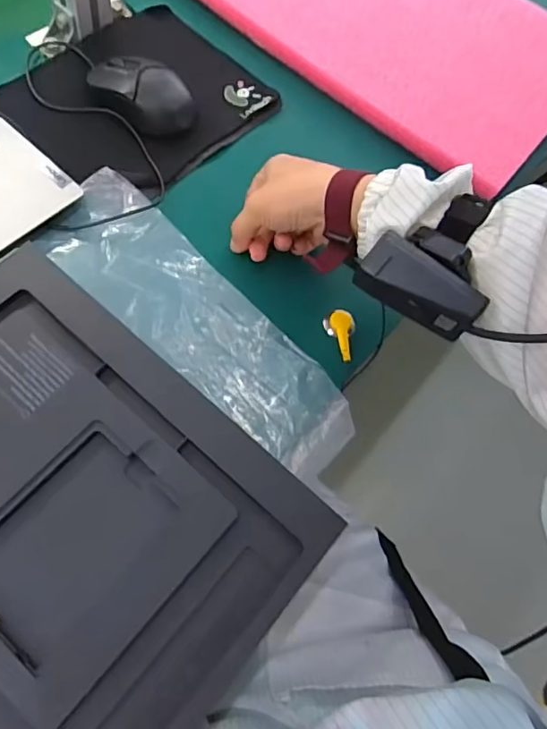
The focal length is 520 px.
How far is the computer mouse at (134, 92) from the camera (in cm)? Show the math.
Endpoints: (98, 63), (192, 127)
True span ≈ 10.0 cm
Span in pixels = √((192 - 98)² + (127 - 63)²) = 114 px
Distance = focal length · true span / span in pixels = 520 · 10.0 / 114 = 45.6 cm
